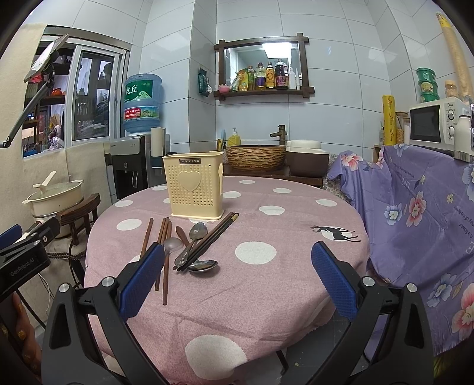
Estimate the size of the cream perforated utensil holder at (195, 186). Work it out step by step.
Actual size: about 13.6 cm
Edges: (167, 186), (222, 185)
Size in pixels = sqrt((222 - 167)^2 + (186 - 185)^2) = 55 px
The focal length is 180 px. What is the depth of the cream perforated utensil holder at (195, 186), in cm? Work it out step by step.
Depth = focal length * actual size / size in pixels = 180 * 13.6 / 55 = 44.5 cm
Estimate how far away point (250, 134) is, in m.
1.381
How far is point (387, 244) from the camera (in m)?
0.618
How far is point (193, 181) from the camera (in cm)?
41.6
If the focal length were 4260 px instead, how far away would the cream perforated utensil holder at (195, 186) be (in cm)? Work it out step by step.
Depth = focal length * actual size / size in pixels = 4260 * 13.6 / 55 = 1053.4 cm
